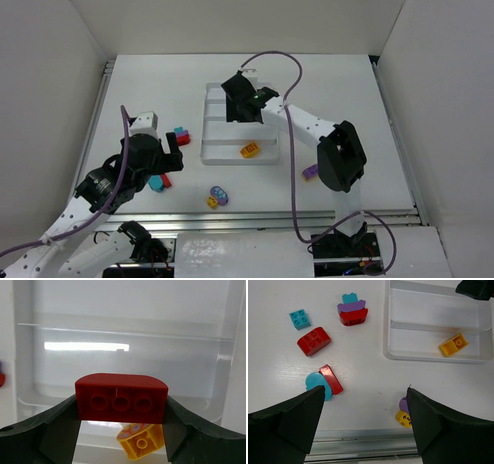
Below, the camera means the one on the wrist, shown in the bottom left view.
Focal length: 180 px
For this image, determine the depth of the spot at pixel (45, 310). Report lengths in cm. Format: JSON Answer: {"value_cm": 24.7}
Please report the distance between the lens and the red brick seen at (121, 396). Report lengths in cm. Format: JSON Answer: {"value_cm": 12.0}
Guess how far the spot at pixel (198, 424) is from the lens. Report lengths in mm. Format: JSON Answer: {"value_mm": 82}
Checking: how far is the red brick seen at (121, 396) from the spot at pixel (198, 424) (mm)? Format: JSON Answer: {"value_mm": 53}
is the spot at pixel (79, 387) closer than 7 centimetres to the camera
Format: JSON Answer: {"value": false}
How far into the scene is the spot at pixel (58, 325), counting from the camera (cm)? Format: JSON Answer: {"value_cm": 24.8}
